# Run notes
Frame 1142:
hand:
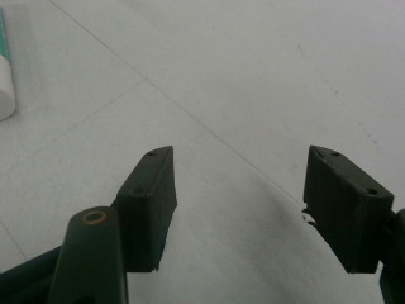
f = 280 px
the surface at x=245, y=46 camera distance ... 17.1 cm
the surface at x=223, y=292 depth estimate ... 10.4 cm
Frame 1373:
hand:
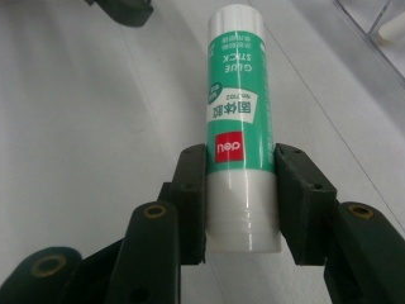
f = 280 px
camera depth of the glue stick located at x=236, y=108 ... 8.2 cm
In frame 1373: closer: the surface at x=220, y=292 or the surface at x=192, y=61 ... the surface at x=220, y=292
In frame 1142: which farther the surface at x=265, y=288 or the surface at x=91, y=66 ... the surface at x=91, y=66
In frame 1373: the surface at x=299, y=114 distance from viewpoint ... 15.7 cm
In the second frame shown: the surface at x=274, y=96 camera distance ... 16.3 cm
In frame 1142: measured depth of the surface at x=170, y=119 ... 14.3 cm
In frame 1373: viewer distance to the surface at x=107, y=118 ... 16.5 cm
